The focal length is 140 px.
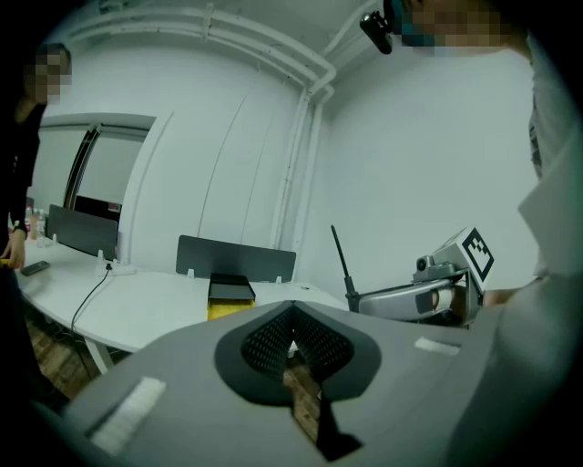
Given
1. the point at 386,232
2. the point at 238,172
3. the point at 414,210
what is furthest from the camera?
the point at 238,172

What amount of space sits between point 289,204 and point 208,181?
65.5cm

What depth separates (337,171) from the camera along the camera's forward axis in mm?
1207

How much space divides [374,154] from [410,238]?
68.9 centimetres

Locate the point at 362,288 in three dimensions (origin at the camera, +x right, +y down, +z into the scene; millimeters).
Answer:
(450, 359, 790)

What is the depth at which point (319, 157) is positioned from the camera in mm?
1326

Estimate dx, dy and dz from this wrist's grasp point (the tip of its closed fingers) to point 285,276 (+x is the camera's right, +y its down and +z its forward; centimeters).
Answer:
(-5.7, 28.7, 92.2)

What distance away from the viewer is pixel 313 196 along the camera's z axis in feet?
4.18

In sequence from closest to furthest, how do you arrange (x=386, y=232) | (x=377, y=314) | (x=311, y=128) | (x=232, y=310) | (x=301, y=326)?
(x=301, y=326) → (x=377, y=314) → (x=232, y=310) → (x=386, y=232) → (x=311, y=128)

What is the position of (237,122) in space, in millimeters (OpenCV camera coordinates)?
(-444, -899, 900)

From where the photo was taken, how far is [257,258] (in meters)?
0.92

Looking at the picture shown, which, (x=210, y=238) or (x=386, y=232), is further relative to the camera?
(x=210, y=238)

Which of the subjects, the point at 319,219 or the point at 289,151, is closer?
the point at 289,151

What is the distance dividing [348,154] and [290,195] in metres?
0.68

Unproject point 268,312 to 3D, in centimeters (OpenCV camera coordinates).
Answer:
(-1.6, 5.5, 8.7)

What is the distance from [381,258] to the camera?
735 mm

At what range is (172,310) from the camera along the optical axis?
0.38m

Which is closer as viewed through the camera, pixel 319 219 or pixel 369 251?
pixel 369 251

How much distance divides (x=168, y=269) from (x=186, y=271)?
19.0cm

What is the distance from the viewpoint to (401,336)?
0.134 ft

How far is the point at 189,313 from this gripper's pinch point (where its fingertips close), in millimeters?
560

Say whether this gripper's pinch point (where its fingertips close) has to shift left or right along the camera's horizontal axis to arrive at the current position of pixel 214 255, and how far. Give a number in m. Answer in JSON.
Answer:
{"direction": "left", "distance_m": 0.484}

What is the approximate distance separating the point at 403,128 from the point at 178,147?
160.0 cm

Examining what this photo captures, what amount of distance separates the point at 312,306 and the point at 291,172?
113.7 centimetres

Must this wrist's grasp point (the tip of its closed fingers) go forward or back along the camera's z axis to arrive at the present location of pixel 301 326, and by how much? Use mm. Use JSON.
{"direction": "back", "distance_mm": 19}

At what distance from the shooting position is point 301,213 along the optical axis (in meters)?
1.15

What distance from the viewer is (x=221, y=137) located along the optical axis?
0.85m
